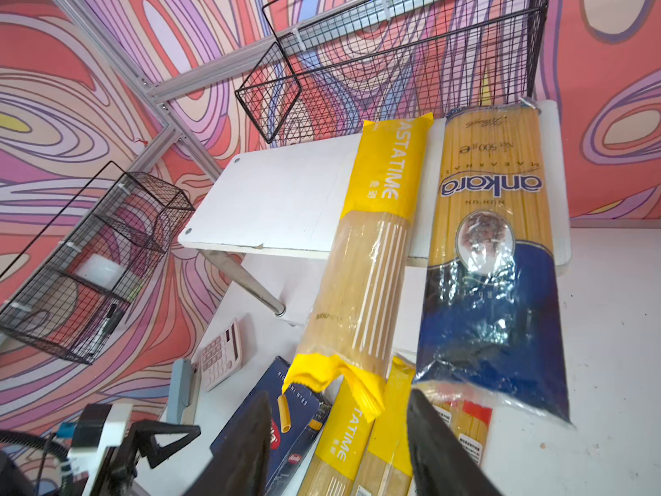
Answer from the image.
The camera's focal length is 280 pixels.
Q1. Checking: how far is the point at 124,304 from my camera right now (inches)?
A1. approximately 22.9 inches

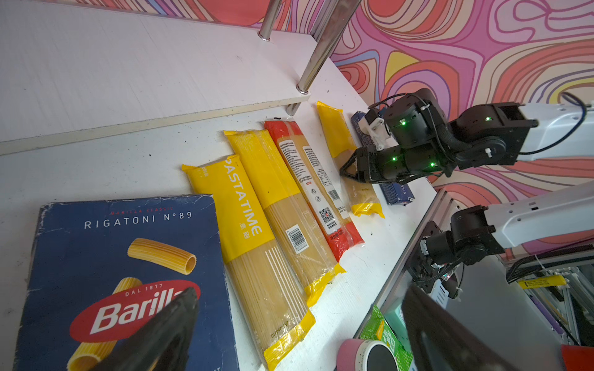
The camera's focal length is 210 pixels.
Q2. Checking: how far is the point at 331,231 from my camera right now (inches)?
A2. approximately 14.4 inches

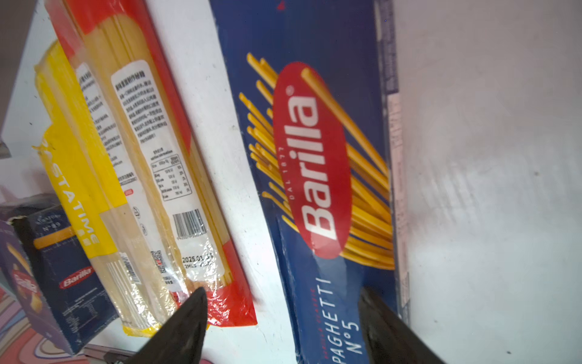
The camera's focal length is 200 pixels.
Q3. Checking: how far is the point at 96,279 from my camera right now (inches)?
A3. approximately 11.7 inches

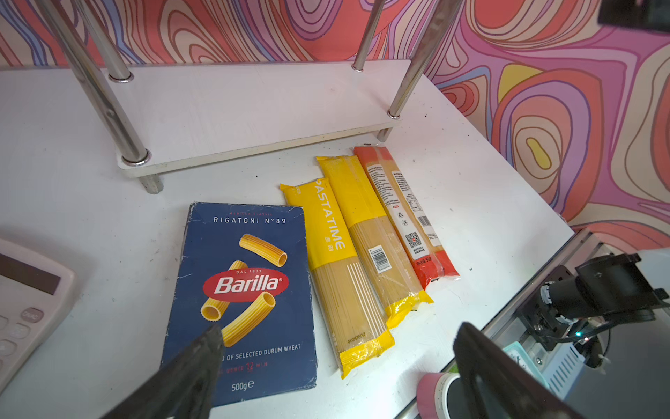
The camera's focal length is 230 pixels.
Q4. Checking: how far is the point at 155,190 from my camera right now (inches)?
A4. approximately 13.7 inches

